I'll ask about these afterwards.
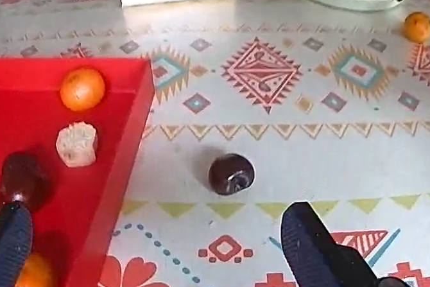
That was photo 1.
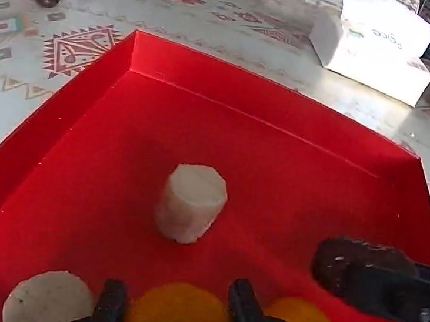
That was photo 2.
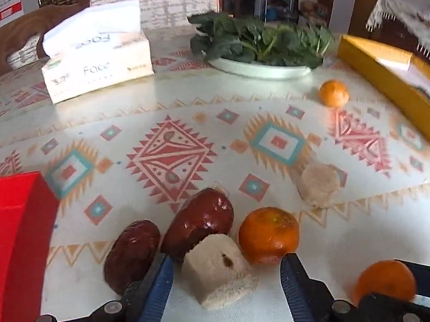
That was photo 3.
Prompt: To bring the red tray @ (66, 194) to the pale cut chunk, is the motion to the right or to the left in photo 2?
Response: right

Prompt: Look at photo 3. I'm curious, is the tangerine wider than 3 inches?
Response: Nope.

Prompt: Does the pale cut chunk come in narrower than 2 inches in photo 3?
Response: Yep.

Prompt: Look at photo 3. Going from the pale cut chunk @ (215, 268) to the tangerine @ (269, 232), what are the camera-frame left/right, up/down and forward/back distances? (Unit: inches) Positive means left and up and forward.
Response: -1.0, +0.5, +0.7

